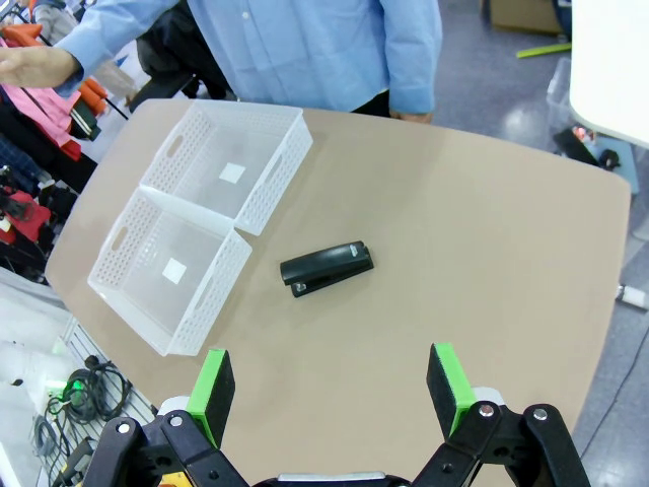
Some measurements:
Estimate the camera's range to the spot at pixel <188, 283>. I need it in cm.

59.6 centimetres

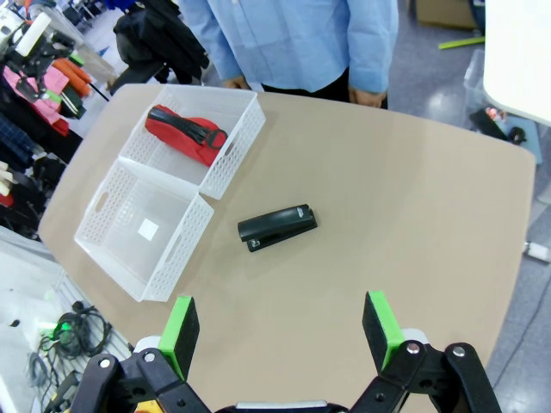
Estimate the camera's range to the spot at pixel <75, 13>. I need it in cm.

373.8 centimetres

